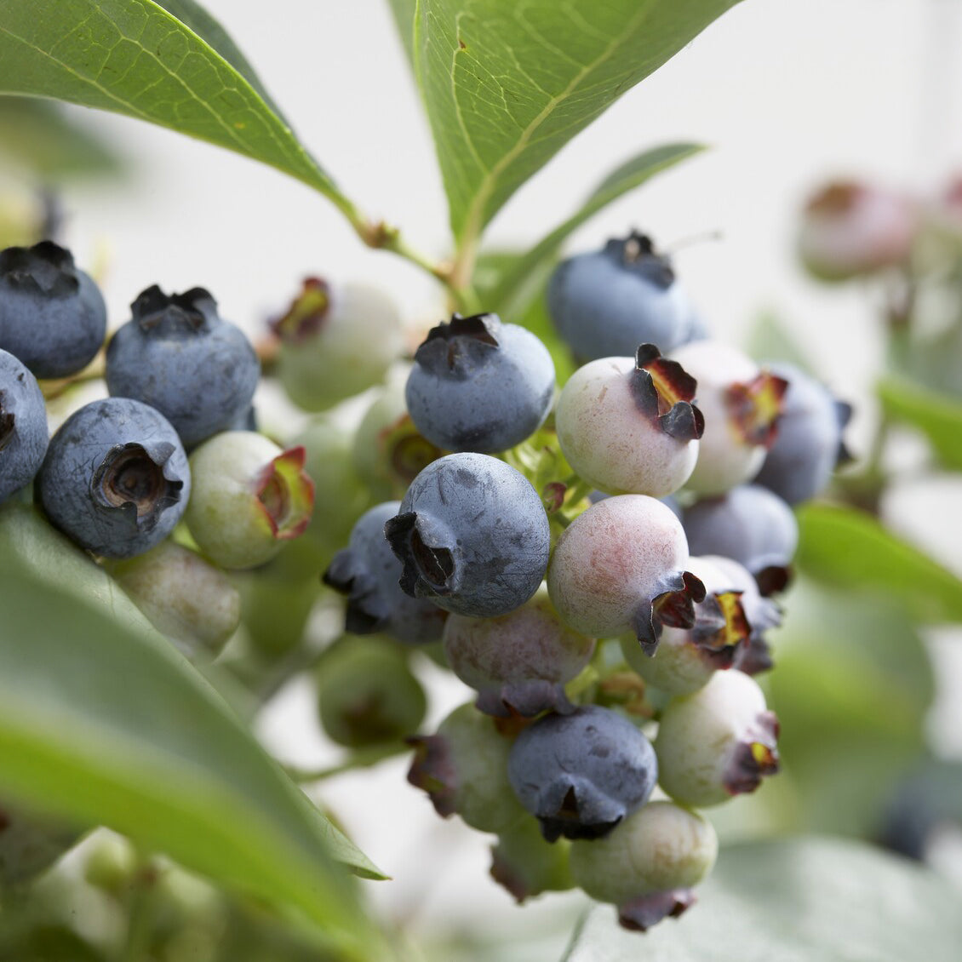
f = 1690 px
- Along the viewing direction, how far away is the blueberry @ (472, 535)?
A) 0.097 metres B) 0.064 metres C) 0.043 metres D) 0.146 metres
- D
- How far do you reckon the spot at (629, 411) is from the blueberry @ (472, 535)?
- 0.020 metres
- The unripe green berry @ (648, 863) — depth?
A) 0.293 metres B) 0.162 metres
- B
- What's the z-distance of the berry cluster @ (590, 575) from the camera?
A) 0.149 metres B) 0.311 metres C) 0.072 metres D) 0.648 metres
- A
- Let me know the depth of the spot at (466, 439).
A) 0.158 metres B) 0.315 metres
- A
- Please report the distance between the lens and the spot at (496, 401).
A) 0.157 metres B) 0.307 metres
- A
